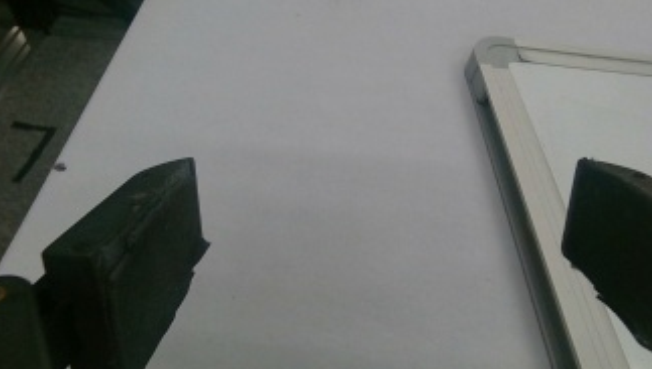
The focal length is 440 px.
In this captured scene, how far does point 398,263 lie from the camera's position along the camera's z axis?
152mm

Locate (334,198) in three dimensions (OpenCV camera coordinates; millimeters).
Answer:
(3, 5, 166)

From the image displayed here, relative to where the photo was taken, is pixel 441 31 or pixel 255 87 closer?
pixel 255 87

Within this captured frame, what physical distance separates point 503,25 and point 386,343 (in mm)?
216

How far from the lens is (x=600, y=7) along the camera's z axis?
0.298m

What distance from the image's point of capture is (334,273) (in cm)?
14.7

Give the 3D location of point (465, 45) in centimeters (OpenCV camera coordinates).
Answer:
(7.9, -7.9, 24.4)

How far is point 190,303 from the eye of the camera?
0.444 feet

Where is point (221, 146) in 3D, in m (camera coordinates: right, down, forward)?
(-0.042, -0.015, 0.175)

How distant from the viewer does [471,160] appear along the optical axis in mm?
188

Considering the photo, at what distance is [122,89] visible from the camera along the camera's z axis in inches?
7.39

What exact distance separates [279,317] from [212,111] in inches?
3.68

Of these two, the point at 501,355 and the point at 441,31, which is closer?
the point at 501,355

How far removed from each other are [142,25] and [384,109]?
127mm

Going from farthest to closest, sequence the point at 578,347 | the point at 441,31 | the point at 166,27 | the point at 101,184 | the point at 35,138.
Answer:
the point at 35,138, the point at 441,31, the point at 166,27, the point at 101,184, the point at 578,347

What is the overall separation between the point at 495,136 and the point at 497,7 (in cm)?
13.2

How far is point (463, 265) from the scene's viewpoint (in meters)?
0.155

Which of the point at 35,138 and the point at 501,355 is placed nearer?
the point at 501,355

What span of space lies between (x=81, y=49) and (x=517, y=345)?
1.285 m

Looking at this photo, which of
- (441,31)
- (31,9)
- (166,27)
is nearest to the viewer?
(166,27)

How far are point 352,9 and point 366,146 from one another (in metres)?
0.108

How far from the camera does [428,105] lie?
207 millimetres

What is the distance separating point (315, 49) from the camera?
22.3cm
